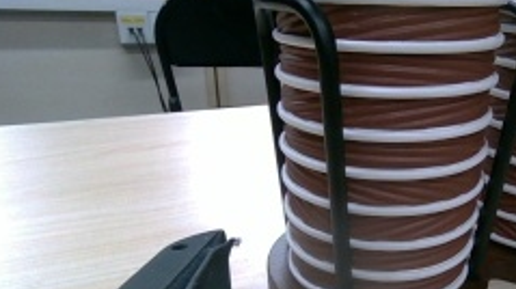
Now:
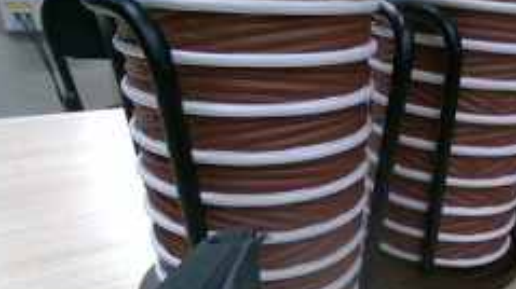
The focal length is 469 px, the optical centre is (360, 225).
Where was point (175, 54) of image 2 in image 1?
[338, 43]
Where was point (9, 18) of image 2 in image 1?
[124, 32]
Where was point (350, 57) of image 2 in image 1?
[483, 46]
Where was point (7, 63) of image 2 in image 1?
[119, 73]
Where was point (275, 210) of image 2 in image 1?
[406, 185]
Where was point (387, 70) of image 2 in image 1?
[510, 64]
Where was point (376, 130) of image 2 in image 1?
[494, 123]
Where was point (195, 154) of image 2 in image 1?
[345, 131]
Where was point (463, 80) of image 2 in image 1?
out of view
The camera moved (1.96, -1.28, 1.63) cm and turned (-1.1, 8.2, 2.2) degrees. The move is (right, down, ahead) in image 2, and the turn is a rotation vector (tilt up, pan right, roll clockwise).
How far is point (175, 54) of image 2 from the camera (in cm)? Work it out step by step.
Match in image 1: (338, 43)
Lens distortion: small
With the camera's turn undone = (338, 43) rotated by (1.1, -8.2, -2.2) degrees = (262, 31)
Shift in x = 262 - 175 = 87 px
Pixels from centre = 262 - 360 = -98 px
Depth = (focal length × move right - pixels from centre × move ahead) / shift = (469 × 1.96 - (-98) × 1.63) / 87 = (919.24 - (-159.74)) / 87 = 1078.98 / 87 = 12.4 cm
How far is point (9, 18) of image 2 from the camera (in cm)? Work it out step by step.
Match in image 1: (124, 32)
Lens distortion: small
With the camera's turn undone = (124, 32) rotated by (1.1, -8.2, -2.2) degrees = (22, 15)
Shift in x = 22 - 9 = 13 px
Pixels from centre = 22 - 360 = -338 px
Depth = (focal length × move right - pixels from centre × move ahead) / shift = (469 × 1.96 - (-338) × 1.63) / 13 = (919.24 - (-550.94)) / 13 = 1470.18 / 13 = 113.1 cm
